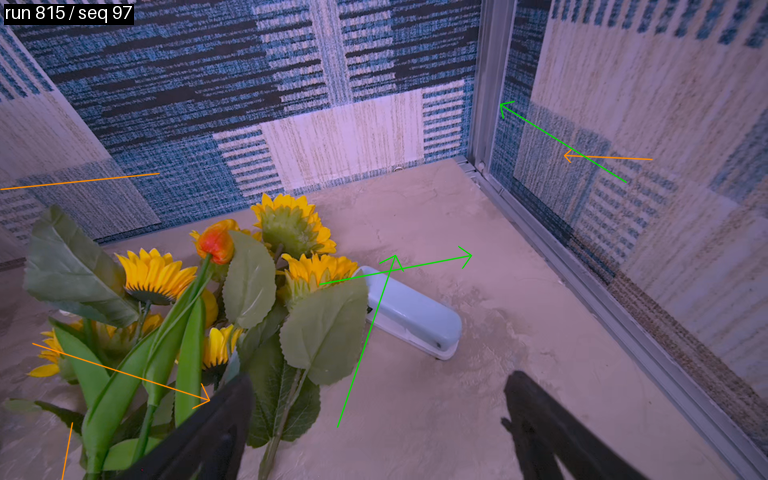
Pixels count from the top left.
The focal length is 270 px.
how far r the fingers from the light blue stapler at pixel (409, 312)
It measures 138 mm.
